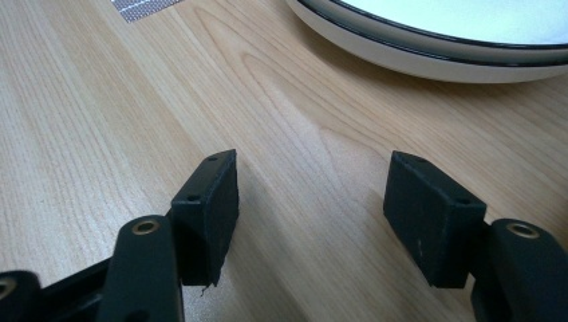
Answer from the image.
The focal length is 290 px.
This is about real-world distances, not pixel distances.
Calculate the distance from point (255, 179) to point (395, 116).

About 0.068 m

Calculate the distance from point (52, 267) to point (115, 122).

About 0.061 m

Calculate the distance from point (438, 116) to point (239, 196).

About 0.094 m

